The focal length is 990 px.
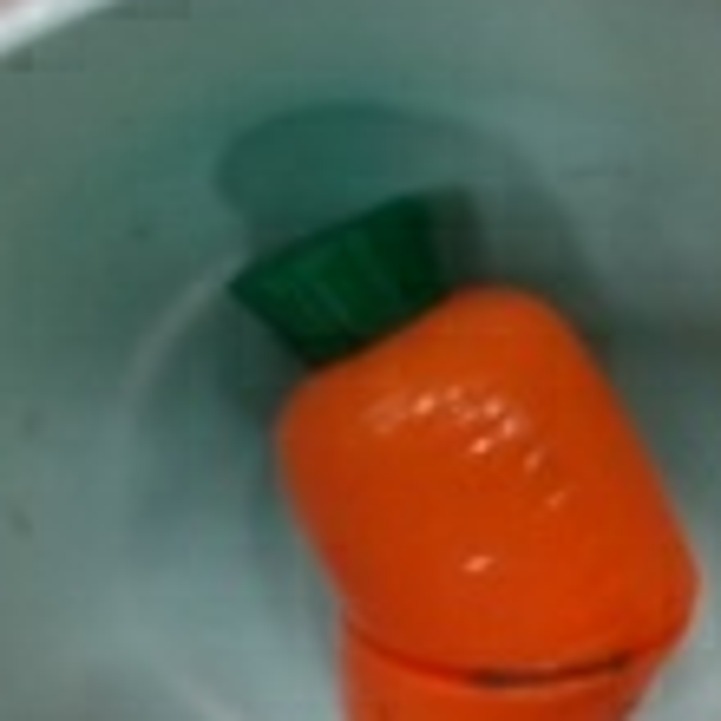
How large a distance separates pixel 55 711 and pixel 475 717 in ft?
0.183

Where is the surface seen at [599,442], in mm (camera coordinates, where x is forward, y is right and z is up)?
(92, 22, -8)

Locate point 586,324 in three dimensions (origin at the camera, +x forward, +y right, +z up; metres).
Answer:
(0.117, 0.027, 0.004)

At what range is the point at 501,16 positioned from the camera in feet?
0.295

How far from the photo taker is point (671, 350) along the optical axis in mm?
117

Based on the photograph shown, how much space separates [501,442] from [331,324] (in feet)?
0.062

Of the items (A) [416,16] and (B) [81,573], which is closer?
(A) [416,16]

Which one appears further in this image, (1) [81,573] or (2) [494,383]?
(1) [81,573]

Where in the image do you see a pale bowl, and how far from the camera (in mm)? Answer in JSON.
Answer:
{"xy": [95, 376], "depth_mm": 116}

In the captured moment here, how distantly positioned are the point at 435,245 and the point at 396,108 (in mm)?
14

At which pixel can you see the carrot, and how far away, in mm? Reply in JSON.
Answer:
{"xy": [481, 534], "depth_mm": 89}

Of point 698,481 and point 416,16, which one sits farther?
point 698,481

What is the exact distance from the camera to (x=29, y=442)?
11.5cm

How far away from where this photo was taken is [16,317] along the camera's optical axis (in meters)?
0.107

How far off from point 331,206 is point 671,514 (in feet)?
0.158

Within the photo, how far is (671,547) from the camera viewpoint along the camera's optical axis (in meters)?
0.094

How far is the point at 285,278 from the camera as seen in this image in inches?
3.60

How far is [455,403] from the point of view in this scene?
9.1 cm

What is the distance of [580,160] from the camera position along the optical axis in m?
0.105
